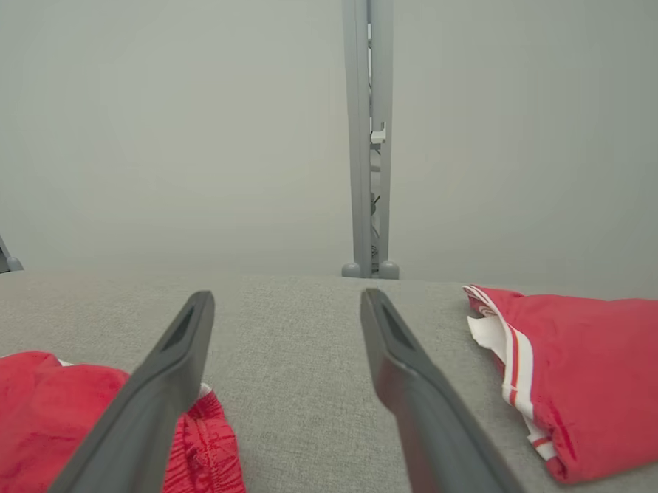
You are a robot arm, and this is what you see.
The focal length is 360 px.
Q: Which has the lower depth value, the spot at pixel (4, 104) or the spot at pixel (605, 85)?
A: The spot at pixel (605, 85).
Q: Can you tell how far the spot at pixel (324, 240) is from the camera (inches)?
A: 28.4in.
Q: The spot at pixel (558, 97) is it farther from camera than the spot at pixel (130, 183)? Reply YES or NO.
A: NO.
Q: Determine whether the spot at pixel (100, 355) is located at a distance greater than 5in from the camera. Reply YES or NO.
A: YES.
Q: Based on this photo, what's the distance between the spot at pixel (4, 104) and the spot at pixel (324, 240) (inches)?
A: 29.4in.
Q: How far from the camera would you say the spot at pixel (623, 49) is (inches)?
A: 20.8in.
